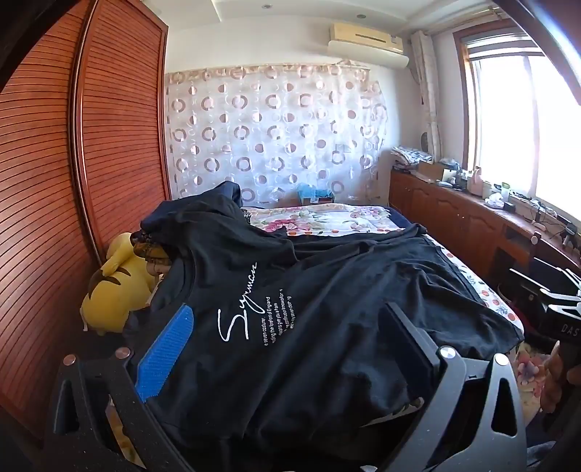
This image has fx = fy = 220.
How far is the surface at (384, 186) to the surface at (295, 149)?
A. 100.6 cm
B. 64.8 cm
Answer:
A
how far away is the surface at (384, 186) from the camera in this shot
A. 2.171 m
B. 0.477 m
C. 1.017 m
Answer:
A
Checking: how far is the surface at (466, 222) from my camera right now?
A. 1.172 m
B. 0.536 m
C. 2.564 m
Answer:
A
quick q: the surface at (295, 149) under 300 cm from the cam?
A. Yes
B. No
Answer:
A
